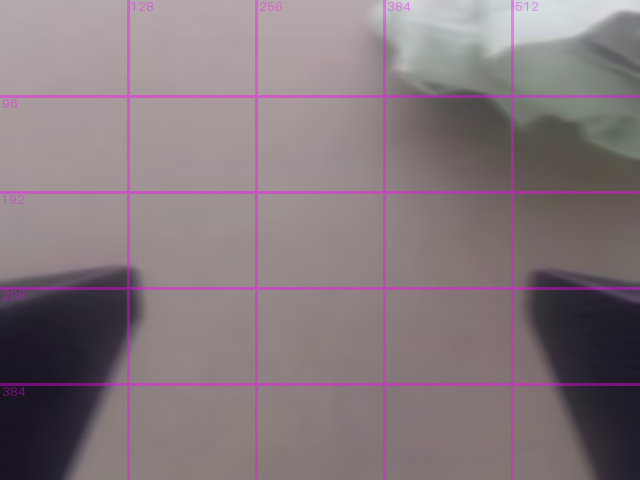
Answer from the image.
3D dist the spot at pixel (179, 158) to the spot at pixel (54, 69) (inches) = 3.3
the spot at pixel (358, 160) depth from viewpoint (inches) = 12.2
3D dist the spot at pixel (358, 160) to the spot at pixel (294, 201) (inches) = 1.5
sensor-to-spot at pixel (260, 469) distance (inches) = 10.5
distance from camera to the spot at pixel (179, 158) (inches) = 11.8
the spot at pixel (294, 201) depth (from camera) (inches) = 11.8
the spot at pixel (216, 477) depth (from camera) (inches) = 10.4
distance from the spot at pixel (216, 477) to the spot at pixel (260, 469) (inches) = 0.8
